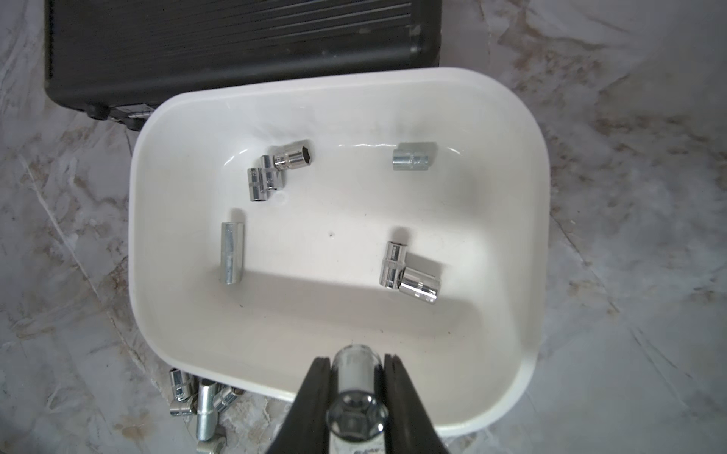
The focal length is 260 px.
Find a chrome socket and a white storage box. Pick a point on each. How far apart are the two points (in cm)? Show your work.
Chrome socket: at (356, 417), depth: about 7.0 cm
White storage box: at (135, 220), depth: about 17.3 cm
Gap across the image: about 15.9 cm
Depth gap = 17.3 - 7.0 = 10.3 cm
Straight-line distance = sqrt(gap across the image^2 + depth gap^2) = sqrt(15.9^2 + 10.3^2) = 18.9 cm
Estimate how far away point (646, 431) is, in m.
0.155
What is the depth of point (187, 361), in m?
0.166
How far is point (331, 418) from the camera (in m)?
0.070
